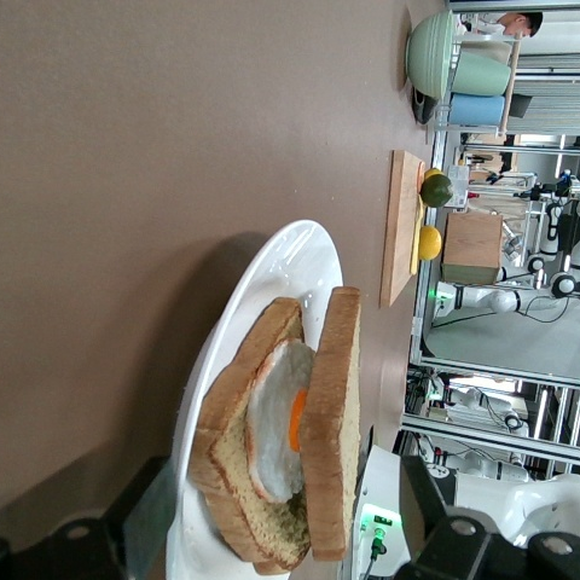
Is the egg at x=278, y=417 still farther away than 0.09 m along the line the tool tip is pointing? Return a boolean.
False
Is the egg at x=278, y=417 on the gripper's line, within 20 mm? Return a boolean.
True
